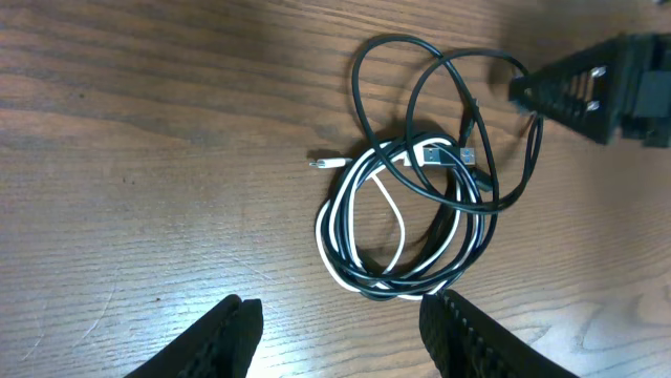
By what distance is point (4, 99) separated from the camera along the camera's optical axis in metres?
0.166

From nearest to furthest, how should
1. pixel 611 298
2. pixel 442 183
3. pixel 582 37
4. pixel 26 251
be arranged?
pixel 26 251
pixel 442 183
pixel 582 37
pixel 611 298

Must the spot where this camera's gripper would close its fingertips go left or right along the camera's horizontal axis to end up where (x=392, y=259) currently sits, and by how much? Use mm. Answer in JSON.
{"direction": "right", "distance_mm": 42}

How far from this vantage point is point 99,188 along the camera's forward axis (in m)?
0.182

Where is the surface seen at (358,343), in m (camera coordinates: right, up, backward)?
(0.014, -0.112, -0.247)

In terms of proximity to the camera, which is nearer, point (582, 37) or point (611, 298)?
point (582, 37)

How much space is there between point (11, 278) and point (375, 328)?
0.217 m

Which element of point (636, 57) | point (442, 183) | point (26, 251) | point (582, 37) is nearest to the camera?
point (26, 251)

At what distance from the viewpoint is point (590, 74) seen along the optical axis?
0.707ft

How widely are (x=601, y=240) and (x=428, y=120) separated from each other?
10.13 inches

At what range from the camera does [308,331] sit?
232 mm

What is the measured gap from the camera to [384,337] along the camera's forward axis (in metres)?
0.256

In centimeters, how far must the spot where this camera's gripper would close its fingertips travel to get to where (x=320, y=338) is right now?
15.7

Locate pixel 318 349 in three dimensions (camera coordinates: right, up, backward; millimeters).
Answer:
(-14, -110, -235)

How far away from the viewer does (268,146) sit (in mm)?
219

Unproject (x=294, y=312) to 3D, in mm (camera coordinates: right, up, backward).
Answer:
(-30, -82, -227)

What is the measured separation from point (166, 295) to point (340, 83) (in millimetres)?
174

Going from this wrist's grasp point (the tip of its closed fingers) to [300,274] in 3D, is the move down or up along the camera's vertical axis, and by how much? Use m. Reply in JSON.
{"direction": "down", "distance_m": 0.023}

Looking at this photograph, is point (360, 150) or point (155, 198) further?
point (360, 150)

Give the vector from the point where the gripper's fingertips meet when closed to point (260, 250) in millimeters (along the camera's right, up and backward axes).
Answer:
(-49, -5, -123)

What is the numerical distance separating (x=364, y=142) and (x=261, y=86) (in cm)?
8.0

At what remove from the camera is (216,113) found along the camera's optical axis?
205 millimetres

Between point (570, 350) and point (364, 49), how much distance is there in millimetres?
359

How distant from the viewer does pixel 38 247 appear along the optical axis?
172 millimetres

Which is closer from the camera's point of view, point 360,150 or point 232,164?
point 232,164

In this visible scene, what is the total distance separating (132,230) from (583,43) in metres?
0.434

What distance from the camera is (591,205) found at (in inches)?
13.99
